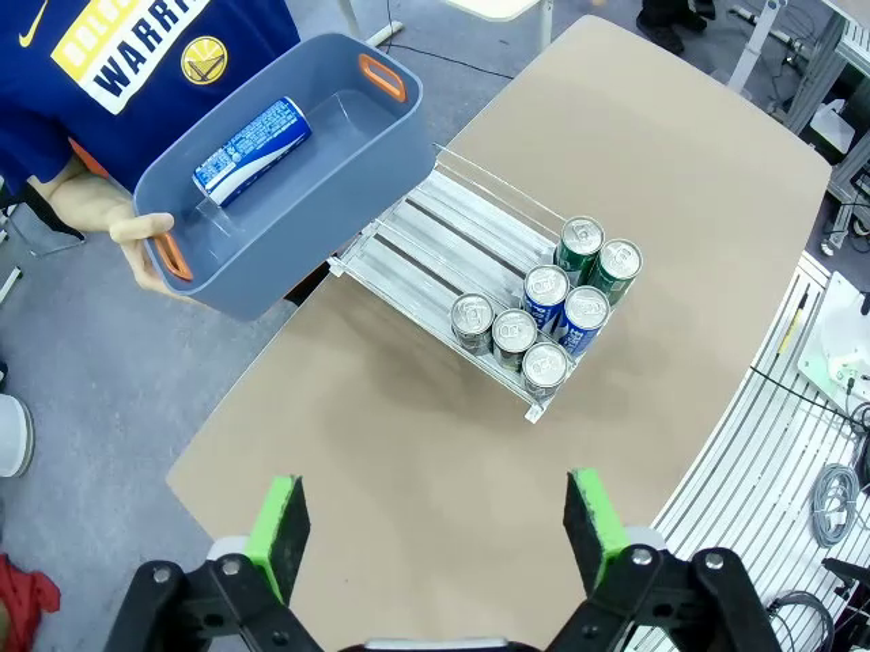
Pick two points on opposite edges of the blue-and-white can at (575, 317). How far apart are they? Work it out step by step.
Real span: about 4.5 cm
Edge pixels: (563, 311), (598, 329)
Span in the image = sqrt((598 - 563)^2 + (329 - 311)^2) = 39 px
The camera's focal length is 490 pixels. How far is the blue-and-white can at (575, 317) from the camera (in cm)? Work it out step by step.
Distance from the camera = focal length * real span / span in the image = 490 * 4.5 / 39 = 56.5 cm
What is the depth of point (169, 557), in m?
1.48
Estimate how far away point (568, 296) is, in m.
0.54
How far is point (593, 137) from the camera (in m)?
0.75
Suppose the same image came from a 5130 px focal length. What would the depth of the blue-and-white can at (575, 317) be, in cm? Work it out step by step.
Distance from the camera = focal length * real span / span in the image = 5130 * 4.5 / 39 = 591.9 cm
